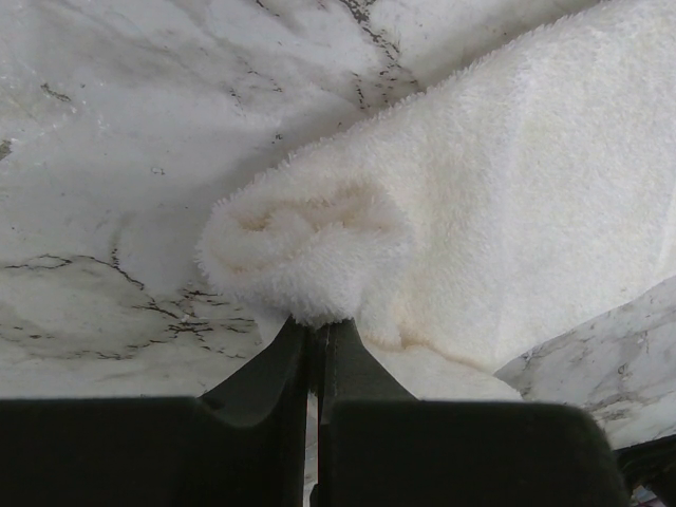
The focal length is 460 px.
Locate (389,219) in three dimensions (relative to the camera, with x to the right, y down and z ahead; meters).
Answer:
(0.016, -0.010, 0.139)

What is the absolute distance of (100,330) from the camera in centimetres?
14.9

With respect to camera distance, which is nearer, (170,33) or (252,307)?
(170,33)

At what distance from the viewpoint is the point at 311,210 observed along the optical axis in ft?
0.448

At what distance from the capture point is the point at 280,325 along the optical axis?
131mm

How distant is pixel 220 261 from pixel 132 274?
31 millimetres

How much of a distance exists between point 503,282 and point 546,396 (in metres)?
0.162

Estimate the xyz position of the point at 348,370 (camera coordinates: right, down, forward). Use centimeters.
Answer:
(0.2, 2.3, 9.1)

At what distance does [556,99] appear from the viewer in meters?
0.144

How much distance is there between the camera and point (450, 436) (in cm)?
3.2

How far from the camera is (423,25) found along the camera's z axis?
0.127m

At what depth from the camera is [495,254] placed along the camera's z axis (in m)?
0.168

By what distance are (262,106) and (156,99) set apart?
27 millimetres

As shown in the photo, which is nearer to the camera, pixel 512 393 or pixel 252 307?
pixel 252 307

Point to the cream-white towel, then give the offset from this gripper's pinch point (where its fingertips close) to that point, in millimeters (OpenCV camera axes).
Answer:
(566, 190), offset (91, -44, 20)

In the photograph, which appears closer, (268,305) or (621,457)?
(268,305)

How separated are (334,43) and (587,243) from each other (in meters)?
0.136

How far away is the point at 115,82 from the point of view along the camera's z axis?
0.360ft
